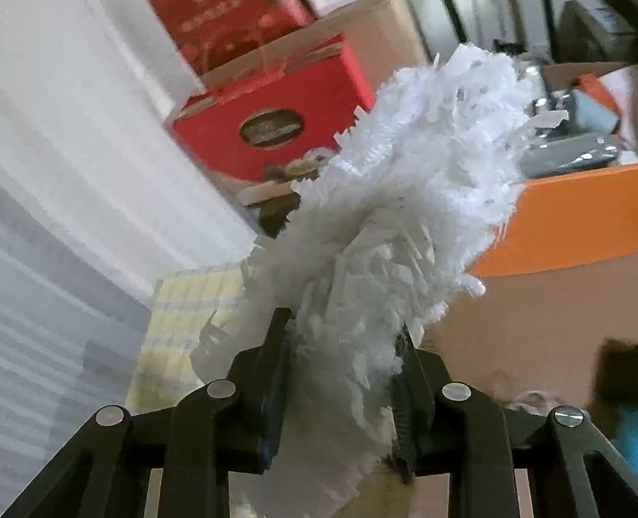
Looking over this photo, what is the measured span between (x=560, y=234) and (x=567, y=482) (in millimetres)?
212

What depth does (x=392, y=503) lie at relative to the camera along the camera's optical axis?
0.217 metres

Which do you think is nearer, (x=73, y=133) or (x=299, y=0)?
(x=73, y=133)

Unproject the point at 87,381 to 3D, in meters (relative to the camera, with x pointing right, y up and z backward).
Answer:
(-0.369, -0.204, -0.500)

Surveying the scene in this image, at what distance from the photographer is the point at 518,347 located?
23.4 centimetres

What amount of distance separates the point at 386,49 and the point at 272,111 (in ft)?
0.687

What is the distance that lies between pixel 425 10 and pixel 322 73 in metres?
0.482

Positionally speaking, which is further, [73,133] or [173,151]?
[173,151]

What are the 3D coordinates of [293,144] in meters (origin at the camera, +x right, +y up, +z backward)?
(-0.044, 0.188, -0.603)

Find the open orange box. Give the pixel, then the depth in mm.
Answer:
(622, 207), 182 mm

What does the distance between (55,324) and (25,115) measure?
294 mm

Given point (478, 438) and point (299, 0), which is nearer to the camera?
point (478, 438)

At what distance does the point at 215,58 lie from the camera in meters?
0.550

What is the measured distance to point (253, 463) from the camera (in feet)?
0.222

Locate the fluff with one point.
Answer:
(408, 207)

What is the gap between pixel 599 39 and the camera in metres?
0.528

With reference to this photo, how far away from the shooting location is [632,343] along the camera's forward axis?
0.618 feet

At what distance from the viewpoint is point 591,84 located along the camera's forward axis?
47.2 cm

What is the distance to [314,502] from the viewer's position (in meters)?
0.096
